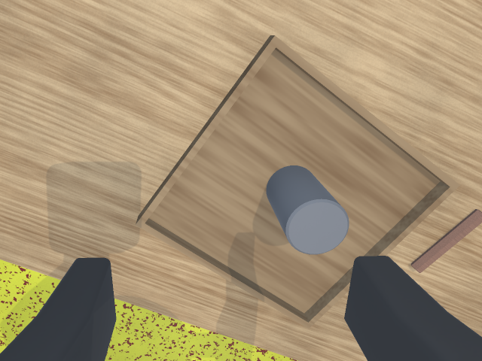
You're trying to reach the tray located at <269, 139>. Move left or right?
right
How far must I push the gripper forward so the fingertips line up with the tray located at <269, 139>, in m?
Still 0.111 m.
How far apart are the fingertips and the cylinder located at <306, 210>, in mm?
Around 75 mm to the cylinder located at <306, 210>.
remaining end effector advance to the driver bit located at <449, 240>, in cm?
Approx. 11.0 cm.
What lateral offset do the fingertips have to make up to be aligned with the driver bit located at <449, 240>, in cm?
Roughly 14.4 cm right for the driver bit located at <449, 240>.
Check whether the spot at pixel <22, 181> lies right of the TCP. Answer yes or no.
No.
